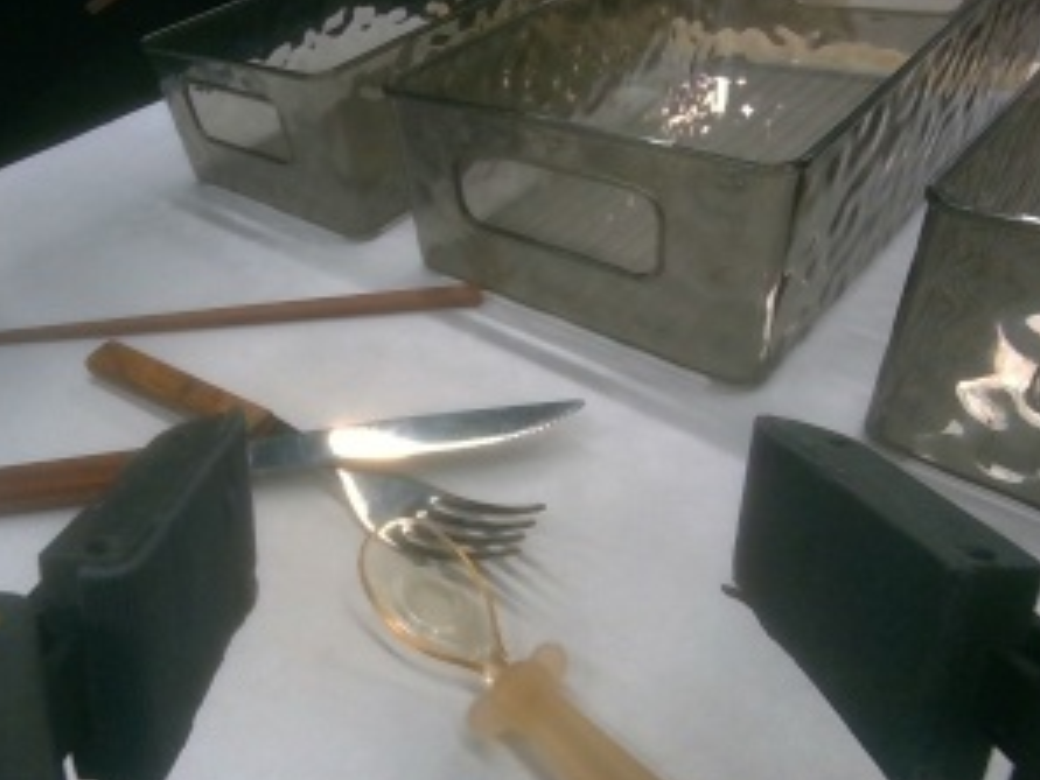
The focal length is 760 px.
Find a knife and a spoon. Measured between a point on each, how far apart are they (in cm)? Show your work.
Knife: pixel (57, 484), depth ≈ 24.5 cm
Spoon: pixel (428, 592), depth ≈ 20.5 cm
Gap across the image ≈ 12.2 cm
Depth gap = 24.5 − 20.5 = 4.0 cm
Straight-line distance = √(gap across the image² + depth gap²) = √(12.2² + 4.0²) = 12.8 cm
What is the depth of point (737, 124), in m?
0.37
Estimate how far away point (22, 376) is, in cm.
31.4
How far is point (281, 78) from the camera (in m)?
0.31
